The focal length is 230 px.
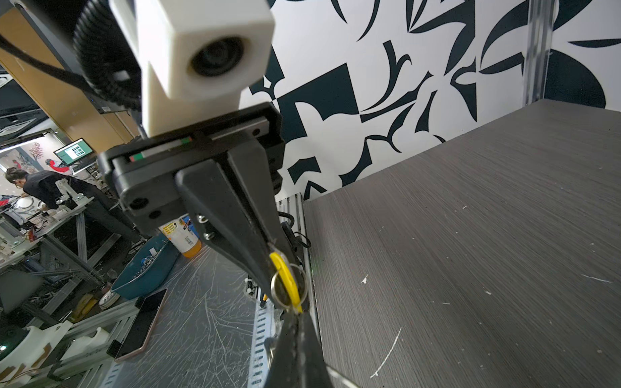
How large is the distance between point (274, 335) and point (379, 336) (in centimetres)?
18.1

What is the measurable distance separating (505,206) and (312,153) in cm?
47.4

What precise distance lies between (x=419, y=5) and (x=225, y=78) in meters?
0.70

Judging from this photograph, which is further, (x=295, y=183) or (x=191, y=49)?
(x=295, y=183)

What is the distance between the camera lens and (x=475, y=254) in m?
0.39

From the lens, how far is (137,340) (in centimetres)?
50.6

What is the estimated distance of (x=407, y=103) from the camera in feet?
2.23

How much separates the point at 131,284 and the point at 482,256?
0.82m

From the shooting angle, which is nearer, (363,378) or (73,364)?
(363,378)

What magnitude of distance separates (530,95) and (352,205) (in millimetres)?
598

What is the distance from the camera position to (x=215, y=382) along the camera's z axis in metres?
0.37

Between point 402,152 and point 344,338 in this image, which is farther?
point 402,152

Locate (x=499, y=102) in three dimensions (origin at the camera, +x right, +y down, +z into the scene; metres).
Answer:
(0.556, -0.255, 0.704)

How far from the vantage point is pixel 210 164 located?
0.357 feet

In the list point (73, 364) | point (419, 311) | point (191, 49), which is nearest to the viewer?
point (191, 49)

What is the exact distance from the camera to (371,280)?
42.0 cm

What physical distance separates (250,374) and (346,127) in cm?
60.5

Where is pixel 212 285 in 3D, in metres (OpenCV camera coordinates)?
(-0.256, 0.223, 0.568)

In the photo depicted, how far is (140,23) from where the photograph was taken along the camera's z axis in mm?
59

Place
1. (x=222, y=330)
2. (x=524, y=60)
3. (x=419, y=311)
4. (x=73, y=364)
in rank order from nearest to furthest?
(x=419, y=311), (x=222, y=330), (x=73, y=364), (x=524, y=60)

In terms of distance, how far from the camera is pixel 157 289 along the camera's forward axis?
641 millimetres

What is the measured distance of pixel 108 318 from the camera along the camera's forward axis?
23.93 inches

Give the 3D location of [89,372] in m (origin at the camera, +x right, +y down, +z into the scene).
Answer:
(-0.522, 0.395, 0.494)
